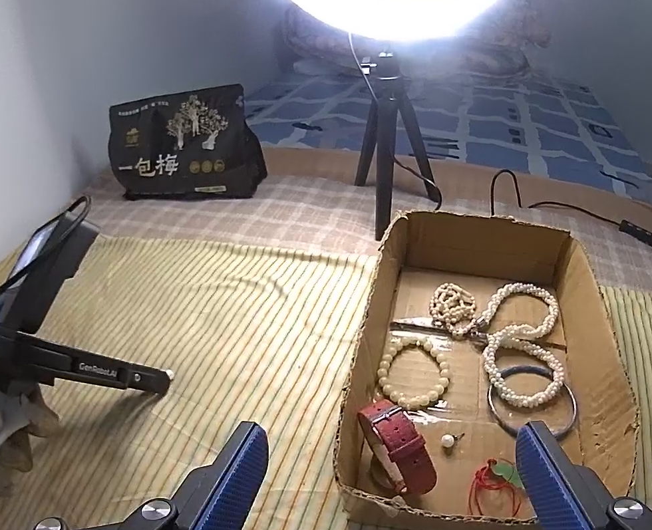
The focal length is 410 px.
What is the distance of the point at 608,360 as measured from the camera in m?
0.227

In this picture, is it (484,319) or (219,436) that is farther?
(484,319)

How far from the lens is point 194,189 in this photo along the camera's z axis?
0.550m

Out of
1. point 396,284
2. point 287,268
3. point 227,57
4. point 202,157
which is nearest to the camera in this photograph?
point 396,284

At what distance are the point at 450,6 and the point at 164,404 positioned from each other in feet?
1.426

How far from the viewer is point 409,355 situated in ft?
1.017

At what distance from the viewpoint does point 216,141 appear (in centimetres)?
51.6

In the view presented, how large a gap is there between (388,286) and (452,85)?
0.912m

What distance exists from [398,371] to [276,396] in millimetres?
95

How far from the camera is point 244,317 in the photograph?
0.364 meters

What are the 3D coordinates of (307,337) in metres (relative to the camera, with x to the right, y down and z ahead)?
(-0.016, 0.060, 0.342)

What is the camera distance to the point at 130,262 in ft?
1.488

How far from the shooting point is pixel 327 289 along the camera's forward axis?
14.96 inches

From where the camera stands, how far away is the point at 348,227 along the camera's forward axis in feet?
1.536

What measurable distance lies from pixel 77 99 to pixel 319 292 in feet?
1.921

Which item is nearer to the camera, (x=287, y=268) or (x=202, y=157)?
(x=287, y=268)

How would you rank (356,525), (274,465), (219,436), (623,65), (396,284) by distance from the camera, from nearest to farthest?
(356,525) < (274,465) < (219,436) < (396,284) < (623,65)

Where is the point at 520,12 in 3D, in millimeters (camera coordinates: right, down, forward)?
(472, -695, 850)

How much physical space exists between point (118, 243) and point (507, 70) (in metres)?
1.041

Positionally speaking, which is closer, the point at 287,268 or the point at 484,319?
the point at 484,319

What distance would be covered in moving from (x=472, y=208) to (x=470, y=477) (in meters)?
0.345

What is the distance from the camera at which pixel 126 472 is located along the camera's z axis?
25.3 cm

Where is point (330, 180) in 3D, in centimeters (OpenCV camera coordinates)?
(0.4, -11.8, 56.4)
